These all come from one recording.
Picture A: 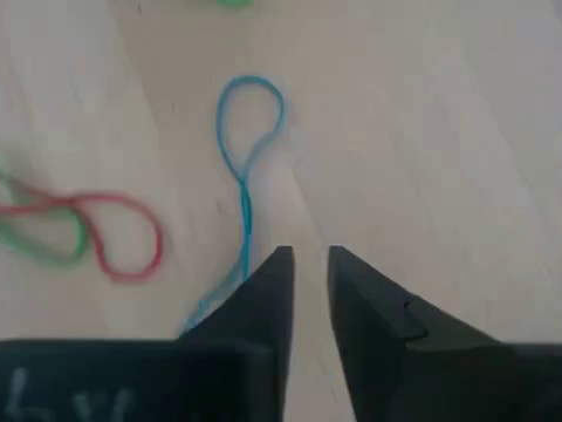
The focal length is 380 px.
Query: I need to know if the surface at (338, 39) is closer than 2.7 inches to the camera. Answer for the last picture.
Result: nope
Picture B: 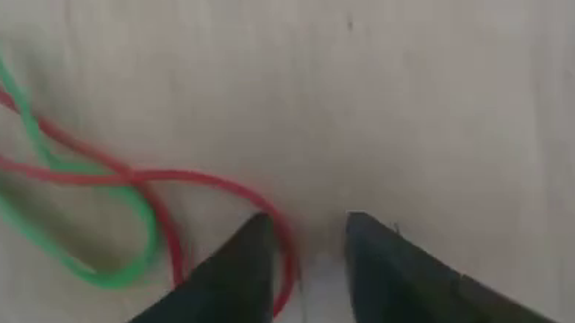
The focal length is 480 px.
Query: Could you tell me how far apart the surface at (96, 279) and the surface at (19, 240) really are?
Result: 0.6 inches
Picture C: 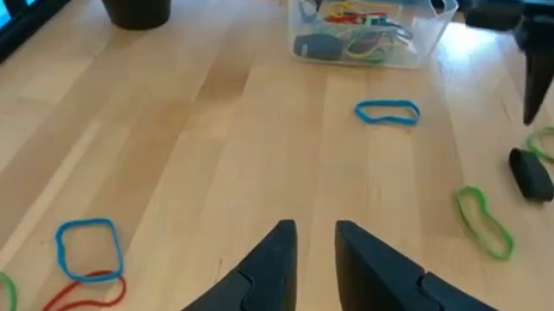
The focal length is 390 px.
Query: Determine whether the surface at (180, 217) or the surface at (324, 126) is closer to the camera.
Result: the surface at (180, 217)
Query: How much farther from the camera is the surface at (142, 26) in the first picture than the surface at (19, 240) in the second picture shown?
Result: 2.8 inches
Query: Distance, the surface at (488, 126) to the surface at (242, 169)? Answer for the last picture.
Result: 11.3 inches
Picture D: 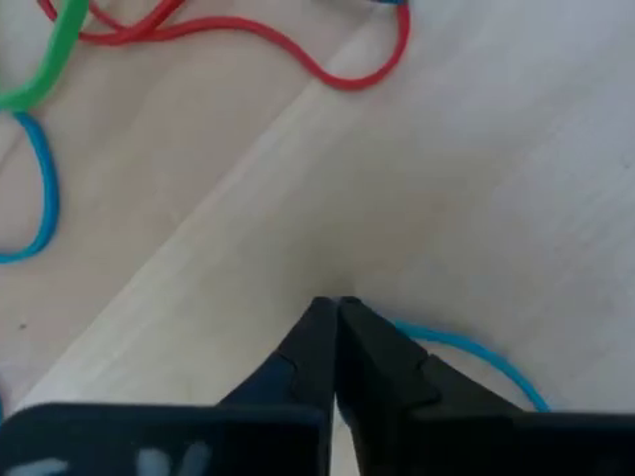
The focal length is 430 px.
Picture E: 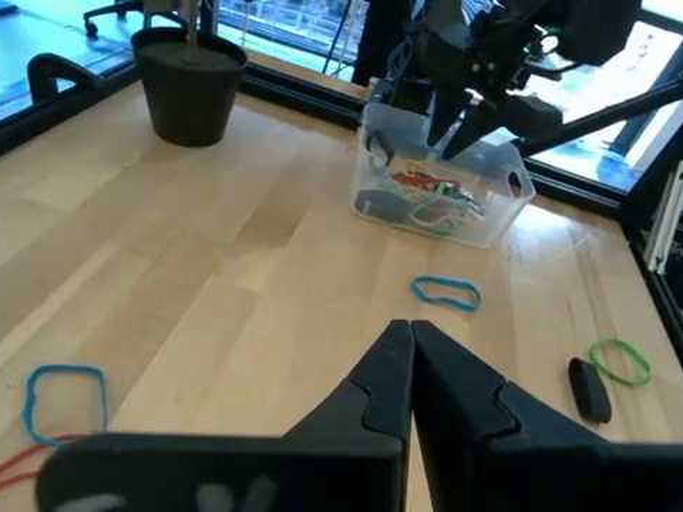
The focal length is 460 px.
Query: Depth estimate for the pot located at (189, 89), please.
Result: 19.1 inches
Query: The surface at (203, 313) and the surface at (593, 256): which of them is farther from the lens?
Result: the surface at (593, 256)
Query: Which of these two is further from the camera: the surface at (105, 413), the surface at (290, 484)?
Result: the surface at (105, 413)
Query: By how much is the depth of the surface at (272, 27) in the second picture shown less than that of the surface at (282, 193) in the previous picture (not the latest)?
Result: 0.8 inches
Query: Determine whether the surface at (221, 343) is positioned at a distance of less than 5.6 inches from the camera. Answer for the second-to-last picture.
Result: yep
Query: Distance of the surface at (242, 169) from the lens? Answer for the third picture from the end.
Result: 14.5 inches
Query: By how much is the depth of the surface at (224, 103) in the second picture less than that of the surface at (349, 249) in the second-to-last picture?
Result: 0.8 inches
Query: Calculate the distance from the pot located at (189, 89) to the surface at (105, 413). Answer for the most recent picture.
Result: 13.2 inches
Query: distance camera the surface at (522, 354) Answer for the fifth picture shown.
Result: 16.8 inches
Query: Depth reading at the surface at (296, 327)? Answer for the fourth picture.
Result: 3.4 inches
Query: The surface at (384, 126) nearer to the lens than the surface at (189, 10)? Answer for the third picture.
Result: yep
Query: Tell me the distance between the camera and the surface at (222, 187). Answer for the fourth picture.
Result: 4.0 inches
